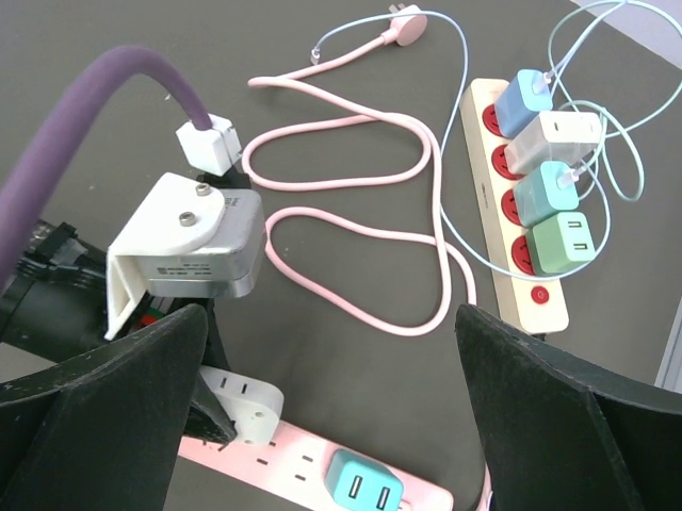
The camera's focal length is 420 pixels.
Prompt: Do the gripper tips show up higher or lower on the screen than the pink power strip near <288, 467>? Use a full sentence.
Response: The gripper tips are higher in the frame.

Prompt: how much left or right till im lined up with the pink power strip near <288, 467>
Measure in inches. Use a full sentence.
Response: The lateral shift required before the jaws line up with the pink power strip near <288, 467> is 1.3in to the left.

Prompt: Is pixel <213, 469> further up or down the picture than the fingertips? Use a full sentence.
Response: Pixel <213, 469> is further down in the picture.

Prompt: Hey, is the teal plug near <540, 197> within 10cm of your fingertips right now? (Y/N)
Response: N

